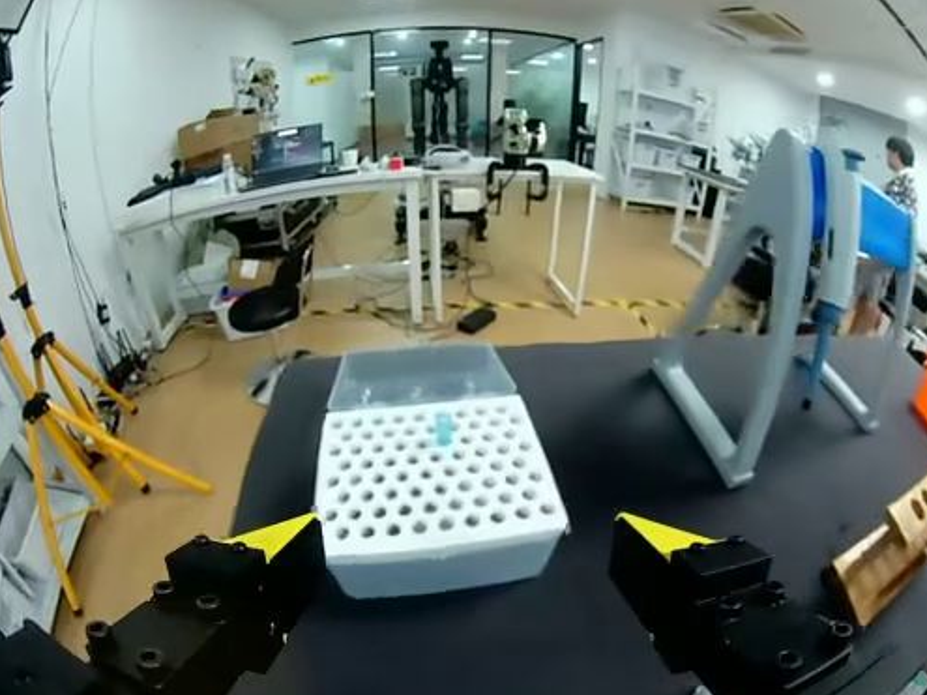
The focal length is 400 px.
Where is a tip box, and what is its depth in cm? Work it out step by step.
Pixel: (437, 478)
Edges: (313, 485), (543, 452)
Span in pixels = sqrt((543 - 313)**2 + (485 - 452)**2) = 232 px
Real span ~ 13.2 cm
Distance = focal length * real span / span in pixels = 400 * 13.2 / 232 = 22.8 cm
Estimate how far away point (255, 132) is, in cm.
264.9
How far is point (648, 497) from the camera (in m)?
0.272
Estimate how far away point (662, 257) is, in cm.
281.5
